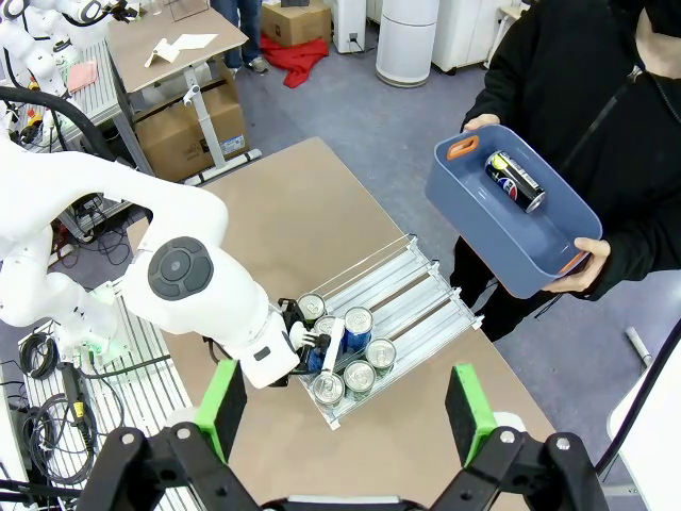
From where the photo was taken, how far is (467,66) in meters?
2.688

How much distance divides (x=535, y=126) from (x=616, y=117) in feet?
0.604

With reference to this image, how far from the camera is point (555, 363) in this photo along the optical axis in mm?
1640

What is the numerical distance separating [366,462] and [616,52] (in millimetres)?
844

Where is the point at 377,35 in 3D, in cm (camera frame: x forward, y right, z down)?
(283.9, 33.2, -194.8)

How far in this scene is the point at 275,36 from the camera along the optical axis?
2.652m

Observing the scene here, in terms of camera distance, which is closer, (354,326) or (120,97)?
(354,326)

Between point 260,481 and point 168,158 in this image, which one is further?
point 168,158

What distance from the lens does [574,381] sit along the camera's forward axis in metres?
1.591

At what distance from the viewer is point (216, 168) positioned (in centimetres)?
212.8

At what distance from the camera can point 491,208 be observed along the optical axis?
0.648m

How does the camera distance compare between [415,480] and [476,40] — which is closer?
[415,480]

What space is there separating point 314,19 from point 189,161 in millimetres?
1497

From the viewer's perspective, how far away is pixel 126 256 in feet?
6.143

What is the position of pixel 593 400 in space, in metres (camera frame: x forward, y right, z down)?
(1.537, 1.283, 0.683)

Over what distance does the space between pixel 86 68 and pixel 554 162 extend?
2.210 metres

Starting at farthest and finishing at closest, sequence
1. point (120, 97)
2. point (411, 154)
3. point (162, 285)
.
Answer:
point (411, 154) > point (120, 97) > point (162, 285)

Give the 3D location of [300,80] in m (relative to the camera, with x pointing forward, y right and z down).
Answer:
(2.513, -0.268, -1.319)

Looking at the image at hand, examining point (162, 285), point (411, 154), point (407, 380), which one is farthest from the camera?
point (411, 154)

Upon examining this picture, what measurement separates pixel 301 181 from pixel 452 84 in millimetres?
2155

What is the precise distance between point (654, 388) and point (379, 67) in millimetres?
2496

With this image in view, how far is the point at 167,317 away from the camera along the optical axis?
360 mm

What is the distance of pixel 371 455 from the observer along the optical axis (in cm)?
65.9
